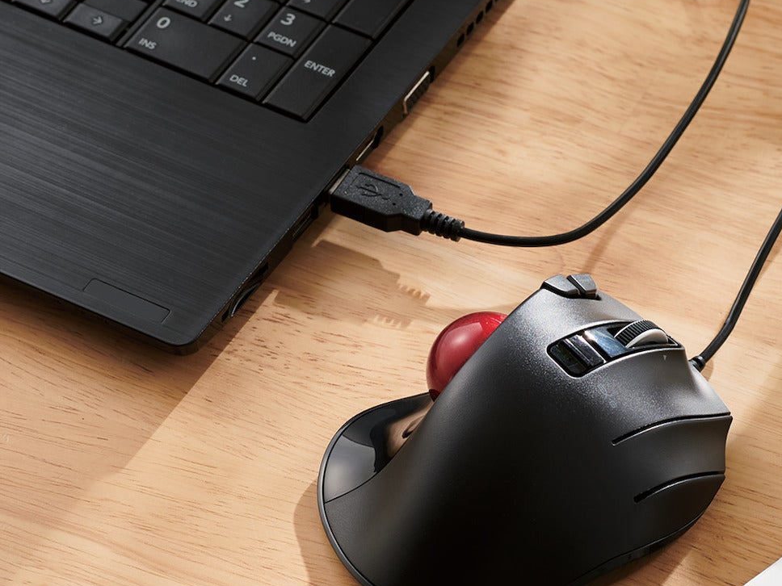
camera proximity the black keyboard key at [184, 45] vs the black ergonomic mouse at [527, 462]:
black ergonomic mouse
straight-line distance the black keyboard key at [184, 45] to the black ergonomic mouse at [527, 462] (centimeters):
18.2
